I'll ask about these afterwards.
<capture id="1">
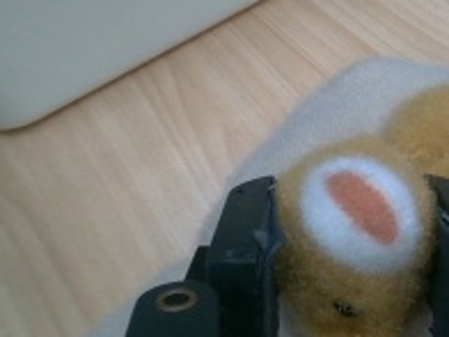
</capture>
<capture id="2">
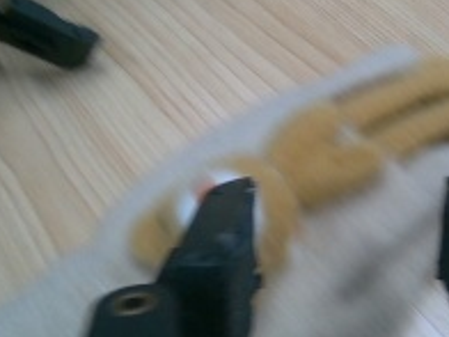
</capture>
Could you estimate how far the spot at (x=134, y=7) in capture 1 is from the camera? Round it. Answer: 28 cm.
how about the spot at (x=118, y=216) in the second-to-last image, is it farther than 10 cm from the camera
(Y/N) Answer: Y.
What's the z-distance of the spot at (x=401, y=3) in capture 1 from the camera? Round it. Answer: 31 cm.
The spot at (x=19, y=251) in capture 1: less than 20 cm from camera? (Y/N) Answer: N.
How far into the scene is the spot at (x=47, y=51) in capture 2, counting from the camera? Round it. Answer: 24 cm.
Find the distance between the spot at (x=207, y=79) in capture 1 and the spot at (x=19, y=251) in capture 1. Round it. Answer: 13 cm.
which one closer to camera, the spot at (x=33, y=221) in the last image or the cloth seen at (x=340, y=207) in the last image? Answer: The cloth seen at (x=340, y=207) in the last image.
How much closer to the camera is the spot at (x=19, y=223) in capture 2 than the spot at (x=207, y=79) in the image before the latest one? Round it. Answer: 8 cm.
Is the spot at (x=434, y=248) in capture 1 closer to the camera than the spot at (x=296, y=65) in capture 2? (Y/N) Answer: Y.
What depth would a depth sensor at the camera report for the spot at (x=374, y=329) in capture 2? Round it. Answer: 16 cm.
